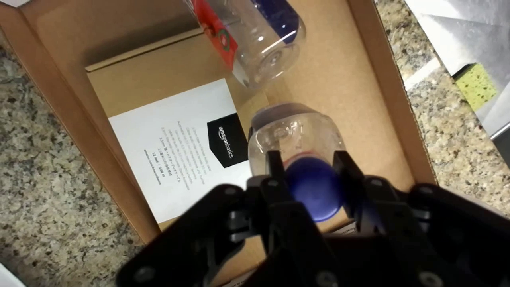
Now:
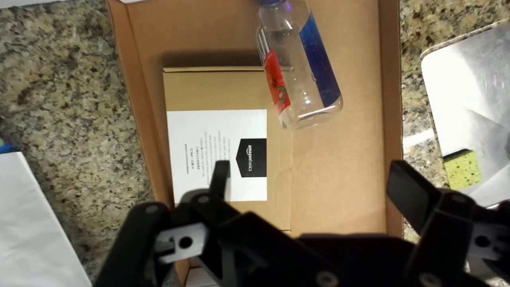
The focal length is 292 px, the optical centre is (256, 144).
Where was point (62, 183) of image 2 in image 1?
[26, 243]
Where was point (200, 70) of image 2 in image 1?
[129, 57]
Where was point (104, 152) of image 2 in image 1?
[60, 192]
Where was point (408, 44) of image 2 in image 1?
out of view
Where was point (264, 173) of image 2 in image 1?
[247, 155]
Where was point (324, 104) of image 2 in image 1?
[279, 33]
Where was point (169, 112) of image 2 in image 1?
[111, 119]
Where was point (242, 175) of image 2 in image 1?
[224, 166]
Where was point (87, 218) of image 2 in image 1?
[69, 275]
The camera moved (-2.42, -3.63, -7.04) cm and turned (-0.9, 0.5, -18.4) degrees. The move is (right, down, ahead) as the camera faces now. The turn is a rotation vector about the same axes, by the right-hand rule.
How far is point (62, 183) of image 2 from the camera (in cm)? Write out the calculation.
Match in image 1: (26, 243)
Lens distortion: small
Corrected for the turn = (26, 243) rotated by (0.9, -0.5, 18.4) degrees = (4, 161)
Disparity in x = 4 − 62 = -58 px
Pixels from centre = 4 − 256 = -252 px
Depth = (focal length × move right − pixels from centre × move ahead) ÷ disparity = (292 × (-2.42) − (-252) × (-7.04)) ÷ (-58) = (-706.64 − 1774.08) ÷ (-58) = -2480.72 ÷ (-58) = 42.8 cm
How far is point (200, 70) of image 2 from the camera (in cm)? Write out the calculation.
Match in image 1: (129, 57)
Lens distortion: small
Corrected for the turn = (129, 57) rotated by (0.9, -0.5, 18.4) degrees = (160, 15)
Disparity in y = 15 − 70 = -55 px
Pixels from centre = 15 − 144 = -129 px
Depth = (focal length × move down − pixels from centre × move ahead) ÷ disparity = (292 × (-3.63) − (-129) × (-7.04)) ÷ (-55) = (-1059.96 − 908.16) ÷ (-55) = -1968.12 ÷ (-55) = 35.8 cm
